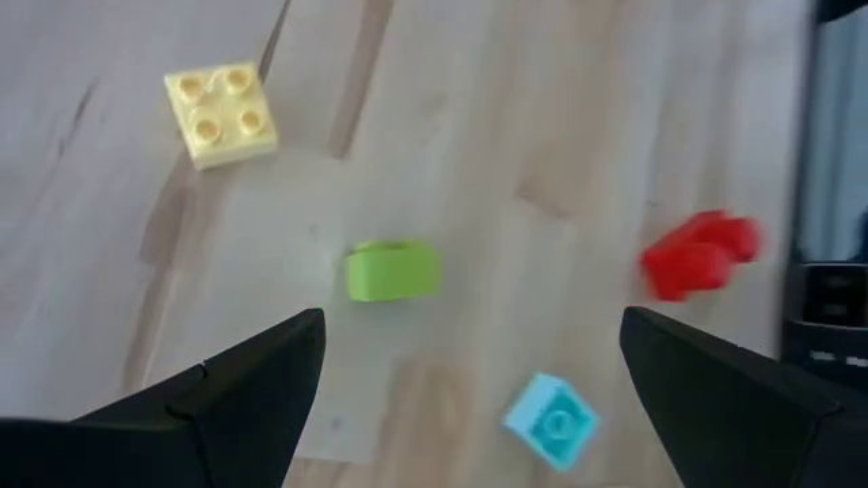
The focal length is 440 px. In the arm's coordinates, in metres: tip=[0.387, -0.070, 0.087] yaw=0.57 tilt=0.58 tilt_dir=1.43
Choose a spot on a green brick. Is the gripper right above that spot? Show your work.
Green brick: at (393, 269)
Going straight down, the gripper lands at: (375, 306)
Error right in the picture: about -0.001 m
Error up in the picture: about 0.016 m
Picture right, in the arm's axes = (cos(yaw), sin(yaw)) = (cos(0.57), sin(0.57)) = (0.842, 0.540)
Picture up, in the arm's axes = (-sin(yaw), cos(yaw)) = (-0.540, 0.842)
Move = error right * picture right + error up * picture up = -0.001 * (0.842, 0.540) + 0.016 * (-0.540, 0.842) = (-0.009, 0.013) m
Goal = tip + move = (0.387, -0.070) + (-0.009, 0.013) = (0.378, -0.057) m
Distance to move = sqrt((-0.009)^2 + 0.013^2) = 0.016 m
Lined up (within 0.02 m)? 0.016 < 0.02, so yes
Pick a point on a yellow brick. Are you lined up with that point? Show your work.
Yellow brick: at (223, 114)
Going straight down, the gripper lands at: (375, 306)
Error right in the picture: about -0.065 m
Error up in the picture: about 0.073 m
Picture right, in the arm's axes = (cos(yaw), sin(yaw)) = (cos(0.57), sin(0.57)) = (0.842, 0.540)
Picture up, in the arm's axes = (-sin(yaw), cos(yaw)) = (-0.540, 0.842)
Move = error right * picture right + error up * picture up = -0.065 * (0.842, 0.540) + 0.073 * (-0.540, 0.842) = (-0.094, 0.026) m
Goal = tip + move = (0.387, -0.070) + (-0.094, 0.026) = (0.293, -0.044) m
Distance to move = sqrt((-0.094)^2 + 0.026^2) = 0.098 m
Lined up (within 0.02 m)? 0.098 >= 0.02, so no
